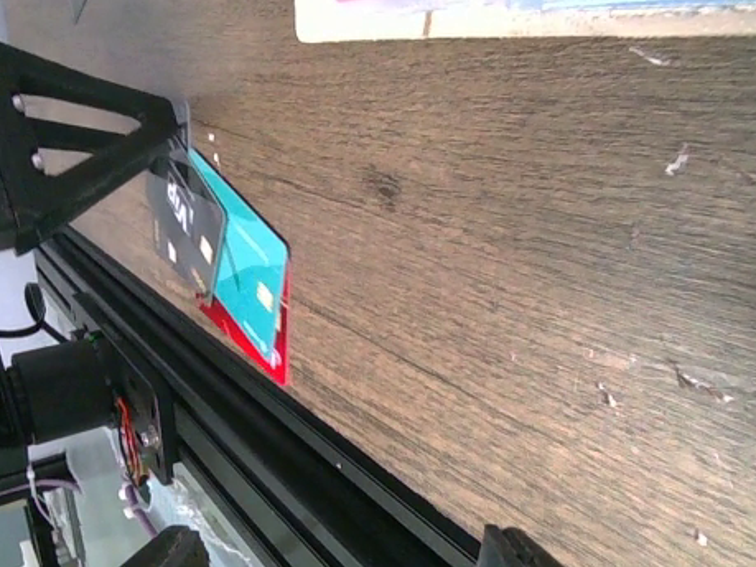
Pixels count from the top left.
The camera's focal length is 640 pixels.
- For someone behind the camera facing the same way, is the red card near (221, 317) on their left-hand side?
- yes
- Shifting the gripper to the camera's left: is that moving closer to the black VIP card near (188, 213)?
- yes
